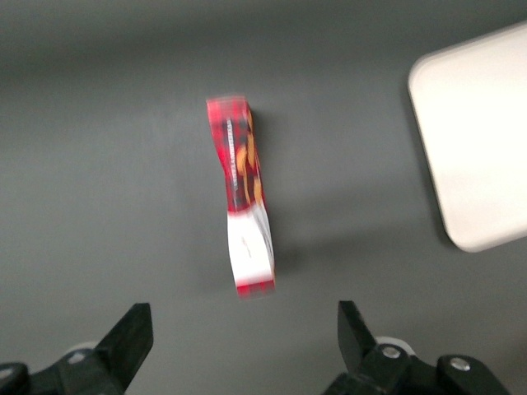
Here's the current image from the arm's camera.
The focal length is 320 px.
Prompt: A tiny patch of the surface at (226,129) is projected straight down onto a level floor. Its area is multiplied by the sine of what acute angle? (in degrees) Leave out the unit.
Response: 85

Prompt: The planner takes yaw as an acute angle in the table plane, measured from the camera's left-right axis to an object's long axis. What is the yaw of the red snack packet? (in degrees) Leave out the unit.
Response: 80

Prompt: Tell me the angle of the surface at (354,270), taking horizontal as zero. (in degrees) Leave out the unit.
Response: 0

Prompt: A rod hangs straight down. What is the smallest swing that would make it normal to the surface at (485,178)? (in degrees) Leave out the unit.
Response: 0

